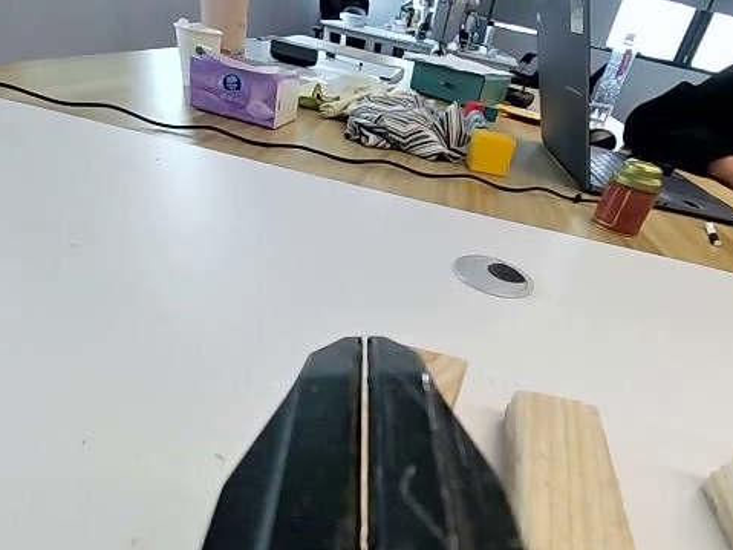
[INFO] viewer distance to the spot at <531, 236>: 15.7 inches.
[INFO] viewer distance to the spot at <28, 111>: 16.9 inches.
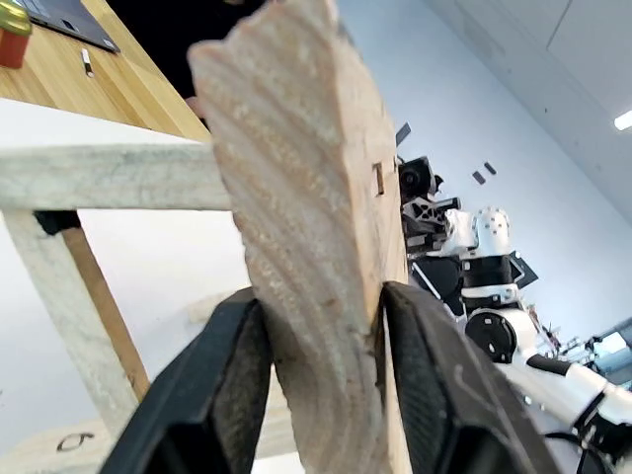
[INFO] viewer distance to the spot at <428, 184>: 13.5 inches.
[INFO] viewer distance to the spot at <234, 372>: 2.4 inches.
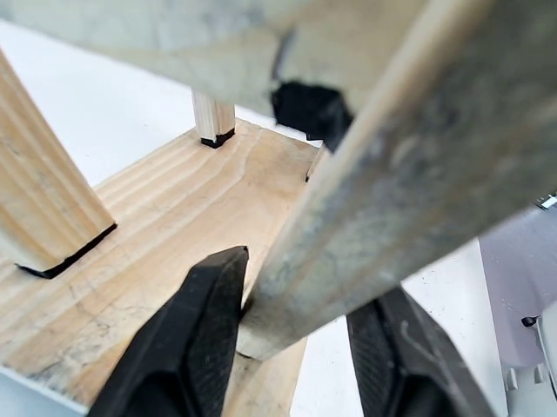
[INFO] viewer distance to the spot at <401, 306>: 2.4 inches.
[INFO] viewer distance to the spot at <399, 218>: 1.9 inches.
